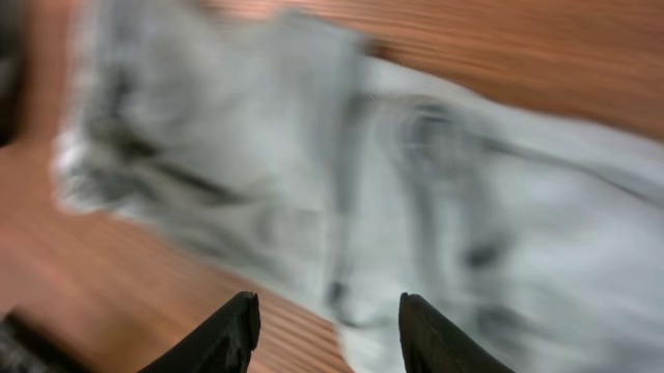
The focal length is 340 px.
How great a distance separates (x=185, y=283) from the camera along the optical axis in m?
0.264

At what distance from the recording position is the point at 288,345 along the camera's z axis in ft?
0.757

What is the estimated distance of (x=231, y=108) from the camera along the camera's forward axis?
21.3 centimetres

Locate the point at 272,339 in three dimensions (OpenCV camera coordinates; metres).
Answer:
(-0.040, 0.109, 0.236)

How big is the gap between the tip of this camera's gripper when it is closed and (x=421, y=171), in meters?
0.099

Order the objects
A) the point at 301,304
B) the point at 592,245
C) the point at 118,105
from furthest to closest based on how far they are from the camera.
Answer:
the point at 118,105, the point at 301,304, the point at 592,245

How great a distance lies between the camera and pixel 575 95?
0.139 metres

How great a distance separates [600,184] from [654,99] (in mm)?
37

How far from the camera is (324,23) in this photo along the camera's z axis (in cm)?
17.8

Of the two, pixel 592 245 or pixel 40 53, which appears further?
pixel 40 53

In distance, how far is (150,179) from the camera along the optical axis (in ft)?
0.736

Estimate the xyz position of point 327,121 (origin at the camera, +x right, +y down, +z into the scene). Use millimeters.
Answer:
(-1, -35, 188)

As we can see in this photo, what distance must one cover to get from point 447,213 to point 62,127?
0.327 meters

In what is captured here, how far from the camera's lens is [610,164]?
138mm

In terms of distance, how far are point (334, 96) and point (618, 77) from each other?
0.123 m

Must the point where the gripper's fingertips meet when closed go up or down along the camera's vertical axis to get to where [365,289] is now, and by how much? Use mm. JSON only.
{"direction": "down", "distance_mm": 25}

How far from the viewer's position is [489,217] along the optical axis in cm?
16.1

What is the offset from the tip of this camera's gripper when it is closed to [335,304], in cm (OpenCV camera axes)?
(0.4, 3.7, 10.8)

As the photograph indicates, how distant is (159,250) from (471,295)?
232 mm

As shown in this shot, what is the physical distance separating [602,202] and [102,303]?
39.5 centimetres

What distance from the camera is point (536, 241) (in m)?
0.152

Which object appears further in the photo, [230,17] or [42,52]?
[42,52]

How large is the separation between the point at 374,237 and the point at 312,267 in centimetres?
4.7

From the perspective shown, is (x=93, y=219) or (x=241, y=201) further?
(x=93, y=219)

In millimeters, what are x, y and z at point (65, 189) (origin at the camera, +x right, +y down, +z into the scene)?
(-208, 3, 264)

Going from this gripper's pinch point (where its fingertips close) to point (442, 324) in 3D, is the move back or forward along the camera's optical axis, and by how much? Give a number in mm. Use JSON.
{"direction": "back", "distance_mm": 24}

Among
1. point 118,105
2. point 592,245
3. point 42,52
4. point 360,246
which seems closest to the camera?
point 592,245
